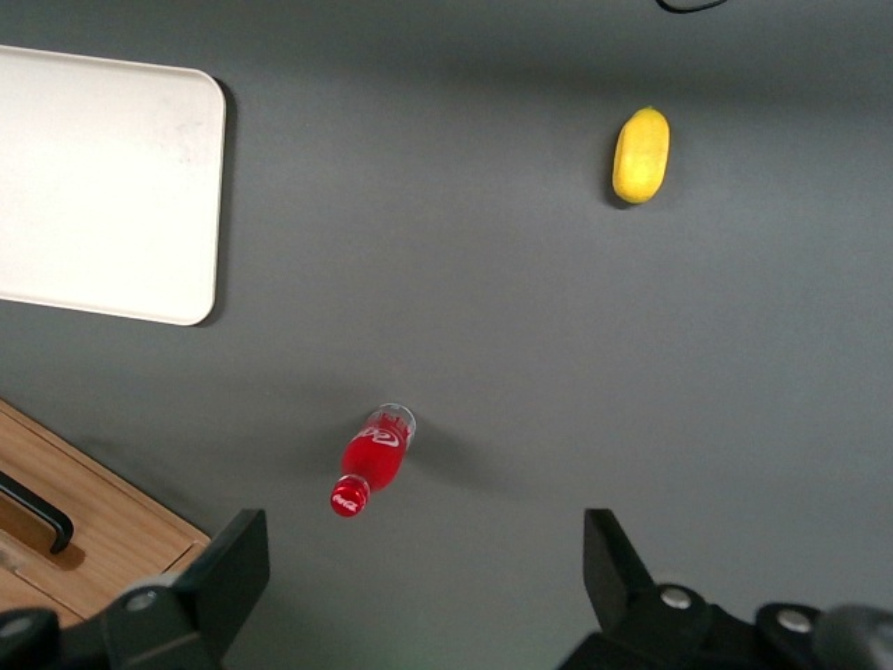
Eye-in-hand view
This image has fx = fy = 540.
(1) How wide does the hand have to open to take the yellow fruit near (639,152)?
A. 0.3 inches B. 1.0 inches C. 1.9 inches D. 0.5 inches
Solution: C. 1.9 inches
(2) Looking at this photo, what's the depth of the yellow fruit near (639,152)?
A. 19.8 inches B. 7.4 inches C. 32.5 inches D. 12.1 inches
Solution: A. 19.8 inches
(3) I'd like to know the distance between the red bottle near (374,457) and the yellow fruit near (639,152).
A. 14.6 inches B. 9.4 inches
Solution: A. 14.6 inches
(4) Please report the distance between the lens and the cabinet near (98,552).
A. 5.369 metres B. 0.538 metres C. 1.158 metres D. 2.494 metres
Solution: B. 0.538 metres
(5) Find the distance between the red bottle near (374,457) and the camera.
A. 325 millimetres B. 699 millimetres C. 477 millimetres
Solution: C. 477 millimetres
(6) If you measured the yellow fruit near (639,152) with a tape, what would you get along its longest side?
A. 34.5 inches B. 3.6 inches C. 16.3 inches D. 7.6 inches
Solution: B. 3.6 inches
